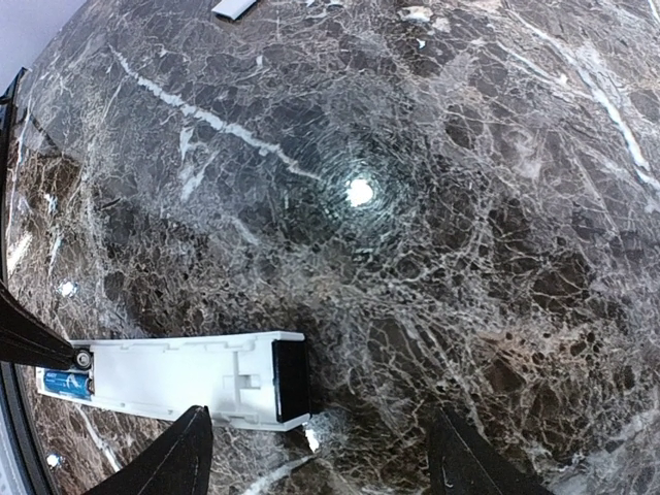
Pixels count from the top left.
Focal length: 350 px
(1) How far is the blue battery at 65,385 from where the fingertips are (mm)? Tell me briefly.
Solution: My estimate: 121 millimeters.
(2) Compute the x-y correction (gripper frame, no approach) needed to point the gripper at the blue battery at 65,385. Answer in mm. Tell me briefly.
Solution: Go 117 millimeters to the left and 23 millimeters down.
